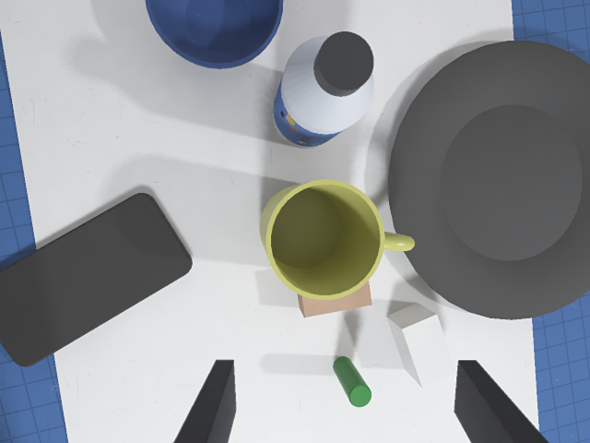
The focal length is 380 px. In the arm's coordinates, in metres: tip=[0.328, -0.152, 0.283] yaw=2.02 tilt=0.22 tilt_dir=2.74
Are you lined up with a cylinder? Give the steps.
Cylinder: pixel (352, 382)
Going straight down, the gripper lands at: (280, 266)
Gap right in the picture ≈ 0.051 m
Gap up in the picture ≈ -0.085 m
Picture right, in the arm's axes = (cos(yaw), sin(yaw)) = (cos(2.02), sin(2.02)) = (-0.434, 0.901)
Picture up, in the arm's axes = (-sin(yaw), cos(yaw)) = (-0.901, -0.434)
Move = gap right × picture right + gap up × picture up = 0.051 × (-0.434, 0.901) + (-0.085) × (-0.901, -0.434) = (0.054, 0.083) m
Goal = tip + move = (0.328, -0.152) + (0.054, 0.083) = (0.382, -0.069) m
Distance to move = √(0.054² + 0.083²) = 0.099 m
Lined up (within 0.02 m)? 0.099 ≥ 0.02, so no
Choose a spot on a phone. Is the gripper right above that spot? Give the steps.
Phone: pixel (88, 278)
Going straight down, the gripper lands at: (280, 266)
Gap right in the picture ≈ -0.154 m
Gap up in the picture ≈ -0.002 m
Picture right, in the arm's axes = (cos(yaw), sin(yaw)) = (cos(2.02), sin(2.02)) = (-0.434, 0.901)
Picture up, in the arm's axes = (-sin(yaw), cos(yaw)) = (-0.901, -0.434)
Move = gap right × picture right + gap up × picture up = -0.154 × (-0.434, 0.901) + (-0.002) × (-0.901, -0.434) = (0.069, -0.138) m
Goal = tip + move = (0.328, -0.152) + (0.069, -0.138) = (0.397, -0.290) m
Distance to move = √(0.069² + (-0.138)²) = 0.154 m
Lined up (within 0.02 m)? 0.154 ≥ 0.02, so no
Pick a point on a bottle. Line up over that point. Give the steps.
Bottle: pixel (324, 89)
Going straight down, the gripper lands at: (280, 266)
Gap right in the picture ≈ 0.015 m
Gap up in the picture ≈ 0.119 m
Picture right, in the arm's axes = (cos(yaw), sin(yaw)) = (cos(2.02), sin(2.02)) = (-0.434, 0.901)
Picture up, in the arm's axes = (-sin(yaw), cos(yaw)) = (-0.901, -0.434)
Move = gap right × picture right + gap up × picture up = 0.015 × (-0.434, 0.901) + 0.119 × (-0.901, -0.434) = (-0.114, -0.038) m
Goal = tip + move = (0.328, -0.152) + (-0.114, -0.038) = (0.214, -0.190) m
Distance to move = √((-0.114)² + (-0.038)²) = 0.120 m
Lined up to begin with (within 0.02 m)? 0.120 ≥ 0.02, so no
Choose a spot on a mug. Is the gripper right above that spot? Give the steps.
Mug: pixel (325, 238)
Going straight down, the gripper lands at: (280, 266)
Gap right in the picture ≈ 0.040 m
Gap up in the picture ≈ 0.024 m
Picture right, in the arm's axes = (cos(yaw), sin(yaw)) = (cos(2.02), sin(2.02)) = (-0.434, 0.901)
Picture up, in the arm's axes = (-sin(yaw), cos(yaw)) = (-0.901, -0.434)
Move = gap right × picture right + gap up × picture up = 0.040 × (-0.434, 0.901) + 0.024 × (-0.901, -0.434) = (-0.039, 0.026) m
Goal = tip + move = (0.328, -0.152) + (-0.039, 0.026) = (0.289, -0.126) m
Distance to move = √((-0.039)² + 0.026²) = 0.047 m
Lined up (within 0.02 m)? 0.047 ≥ 0.02, so no
